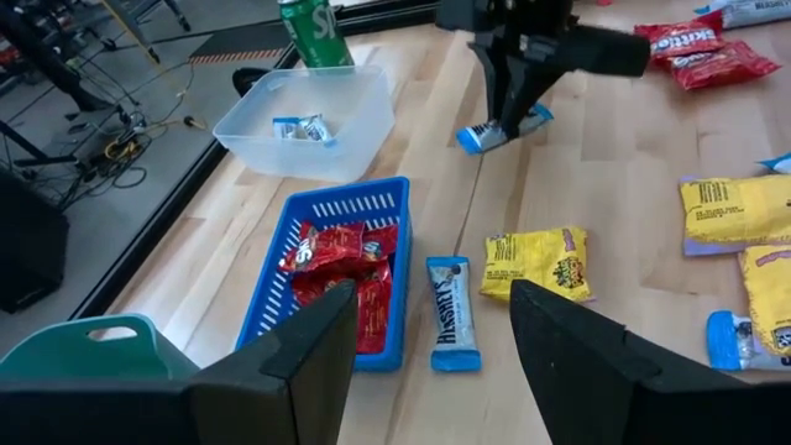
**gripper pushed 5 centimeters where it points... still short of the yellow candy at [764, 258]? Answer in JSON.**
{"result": true}

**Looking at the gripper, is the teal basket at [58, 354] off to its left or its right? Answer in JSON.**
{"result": "left"}

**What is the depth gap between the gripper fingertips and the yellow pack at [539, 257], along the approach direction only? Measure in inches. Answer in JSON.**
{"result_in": 6.5}

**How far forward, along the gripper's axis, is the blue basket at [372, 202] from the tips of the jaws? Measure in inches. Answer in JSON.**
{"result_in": 9.2}

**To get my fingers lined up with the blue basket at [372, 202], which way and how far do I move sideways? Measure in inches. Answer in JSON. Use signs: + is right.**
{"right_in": -1.3}

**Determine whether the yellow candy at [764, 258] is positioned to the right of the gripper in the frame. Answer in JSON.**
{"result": true}

